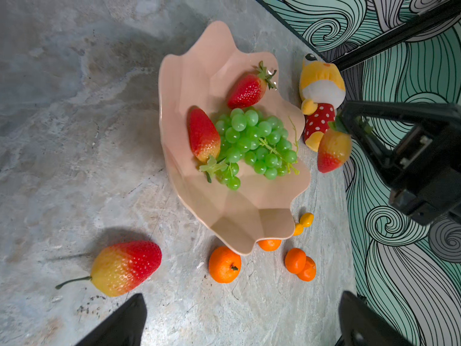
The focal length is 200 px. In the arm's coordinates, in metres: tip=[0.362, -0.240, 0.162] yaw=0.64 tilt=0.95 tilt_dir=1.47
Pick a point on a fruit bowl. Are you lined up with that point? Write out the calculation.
Fruit bowl: at (240, 219)
Where the gripper would land if lowered vertically: (145, 265)
Error right in the image: about 0.111 m
Error up in the image: about 0.040 m
Image right, in the arm's axes = (cos(yaw), sin(yaw)) = (cos(0.64), sin(0.64)) = (0.802, 0.597)
Image up, in the arm's axes = (-sin(yaw), cos(yaw)) = (-0.597, 0.802)
Move = error right * image right + error up * image up = 0.111 * (0.802, 0.597) + 0.040 * (-0.597, 0.802) = (0.065, 0.098) m
New position = tip + move = (0.362, -0.240) + (0.065, 0.098) = (0.427, -0.142) m
Length of the move = sqrt(0.065^2 + 0.098^2) = 0.118 m
Lined up (within 0.02 m)? 0.118 >= 0.02, so no
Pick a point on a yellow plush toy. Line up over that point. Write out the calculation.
Yellow plush toy: at (323, 87)
Where the gripper would land if lowered vertically: (145, 265)
Error right in the image: about 0.314 m
Error up in the image: about 0.294 m
Image right, in the arm's axes = (cos(yaw), sin(yaw)) = (cos(0.64), sin(0.64)) = (0.802, 0.597)
Image up, in the arm's axes = (-sin(yaw), cos(yaw)) = (-0.597, 0.802)
Move = error right * image right + error up * image up = 0.314 * (0.802, 0.597) + 0.294 * (-0.597, 0.802) = (0.076, 0.423) m
New position = tip + move = (0.362, -0.240) + (0.076, 0.423) = (0.438, 0.183) m
Length of the move = sqrt(0.076^2 + 0.423^2) = 0.430 m
Already lined up (within 0.02 m)? 0.430 >= 0.02, so no
